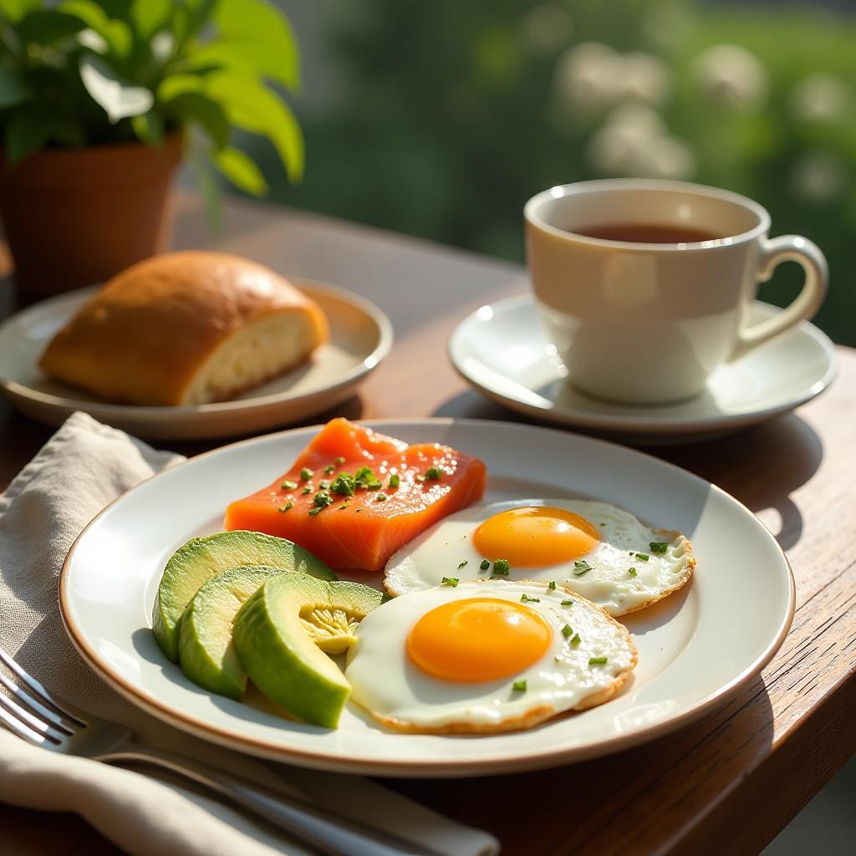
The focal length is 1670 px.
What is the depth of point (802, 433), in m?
0.690
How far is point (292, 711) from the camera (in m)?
0.490
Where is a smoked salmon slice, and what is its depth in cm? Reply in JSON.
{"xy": [360, 496], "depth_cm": 58.7}
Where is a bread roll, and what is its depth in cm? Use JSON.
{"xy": [185, 331], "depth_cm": 69.2}
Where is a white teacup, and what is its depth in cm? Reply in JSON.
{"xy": [657, 284], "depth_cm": 66.9}
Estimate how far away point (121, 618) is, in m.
0.531
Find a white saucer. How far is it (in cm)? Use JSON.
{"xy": [719, 410], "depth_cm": 68.1}
